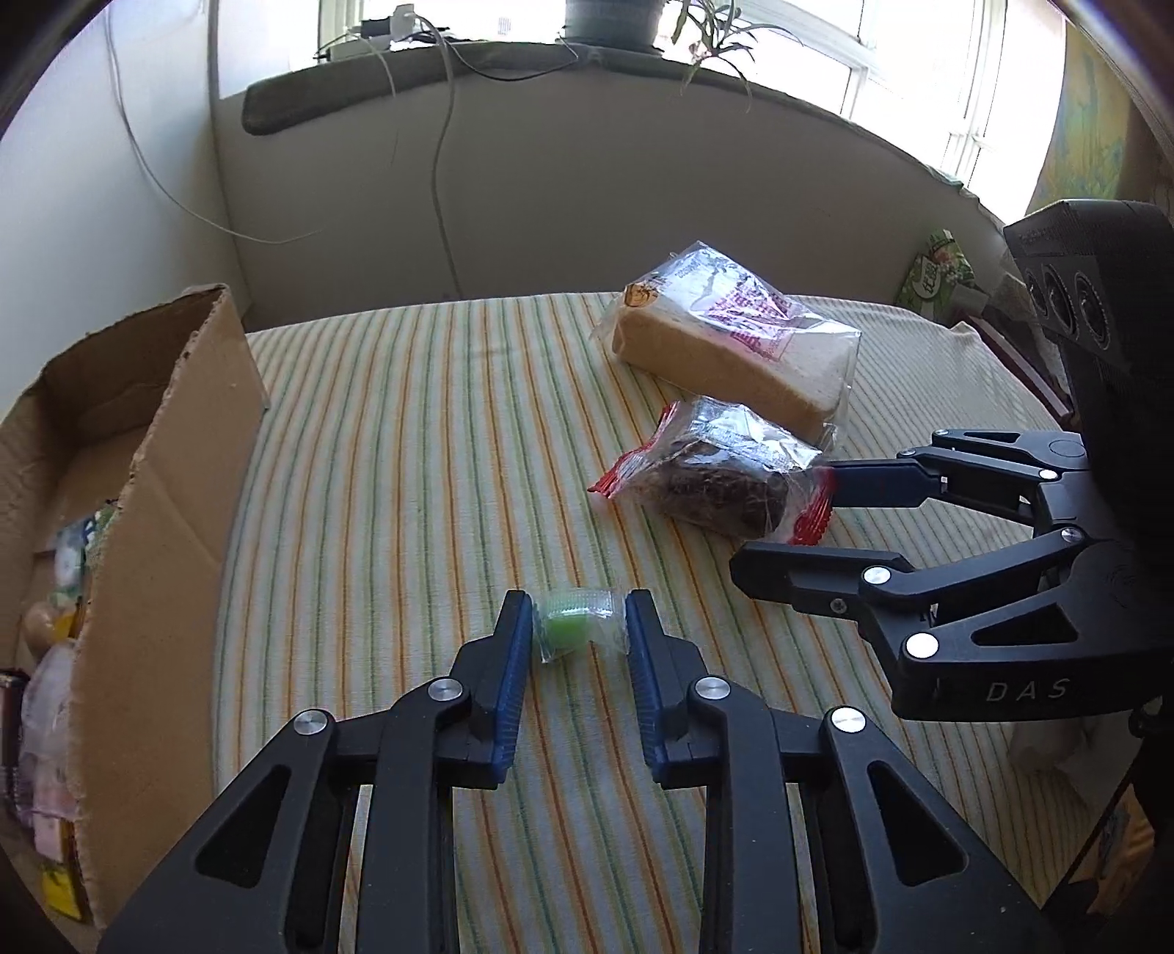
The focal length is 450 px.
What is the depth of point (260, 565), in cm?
12.8
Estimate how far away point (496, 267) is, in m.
0.548
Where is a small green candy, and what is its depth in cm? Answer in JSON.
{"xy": [566, 633], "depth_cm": 11.7}
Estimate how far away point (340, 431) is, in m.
0.170
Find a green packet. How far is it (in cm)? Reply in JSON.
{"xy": [935, 268], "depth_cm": 60.7}
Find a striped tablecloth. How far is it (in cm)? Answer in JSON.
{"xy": [410, 456], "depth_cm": 16.5}
